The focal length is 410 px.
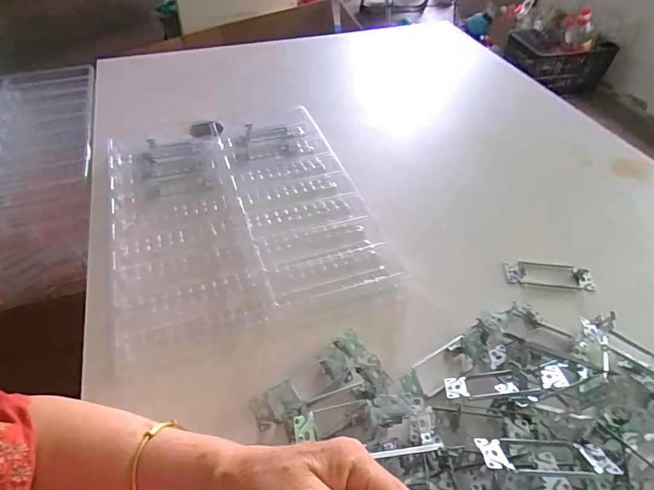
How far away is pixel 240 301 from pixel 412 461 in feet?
0.820

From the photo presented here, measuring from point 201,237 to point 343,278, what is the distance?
0.207 meters

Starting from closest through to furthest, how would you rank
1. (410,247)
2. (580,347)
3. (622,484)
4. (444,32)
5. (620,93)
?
(622,484) < (580,347) < (410,247) < (444,32) < (620,93)

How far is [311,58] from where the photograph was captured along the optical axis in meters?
1.028

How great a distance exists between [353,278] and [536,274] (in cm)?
23.2

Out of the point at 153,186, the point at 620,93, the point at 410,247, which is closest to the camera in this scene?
the point at 410,247

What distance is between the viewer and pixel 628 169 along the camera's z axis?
0.679 m

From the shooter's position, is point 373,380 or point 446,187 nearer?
point 373,380

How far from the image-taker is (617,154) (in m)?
0.705

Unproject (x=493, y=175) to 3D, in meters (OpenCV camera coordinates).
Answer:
(0.265, -0.111, 0.673)

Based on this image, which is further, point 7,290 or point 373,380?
point 7,290

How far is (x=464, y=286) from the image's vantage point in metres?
0.526

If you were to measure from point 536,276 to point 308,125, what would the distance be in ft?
1.441

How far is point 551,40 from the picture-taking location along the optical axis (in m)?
2.056

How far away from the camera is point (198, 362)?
17.24 inches

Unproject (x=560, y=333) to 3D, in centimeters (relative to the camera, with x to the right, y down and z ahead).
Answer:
(26.2, 10.0, 47.3)

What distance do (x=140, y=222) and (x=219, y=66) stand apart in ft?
1.966

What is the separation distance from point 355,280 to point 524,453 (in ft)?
0.807

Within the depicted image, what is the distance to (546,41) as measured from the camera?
6.728ft

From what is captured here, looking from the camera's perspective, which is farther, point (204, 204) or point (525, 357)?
point (204, 204)

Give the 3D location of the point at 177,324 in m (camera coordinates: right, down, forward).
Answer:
(-0.170, 0.090, 0.465)

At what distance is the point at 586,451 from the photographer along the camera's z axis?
1.150ft

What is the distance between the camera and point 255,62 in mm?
1019
